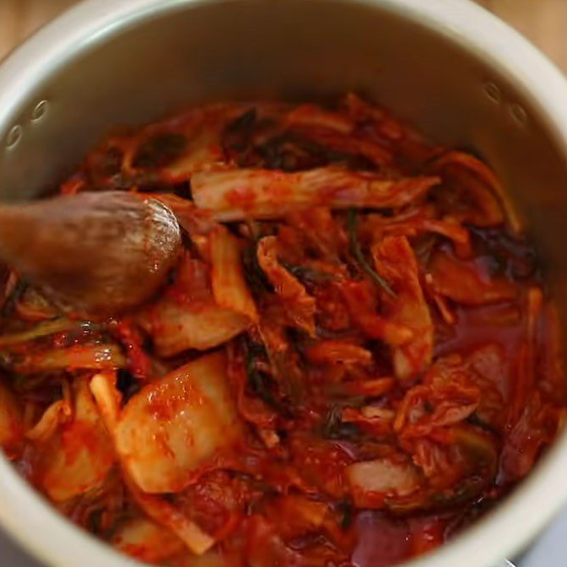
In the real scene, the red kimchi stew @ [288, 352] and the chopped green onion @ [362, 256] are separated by 0.043 metres, point to point.
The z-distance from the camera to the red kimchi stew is 0.502 metres.
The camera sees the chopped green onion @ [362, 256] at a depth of 0.515 metres.
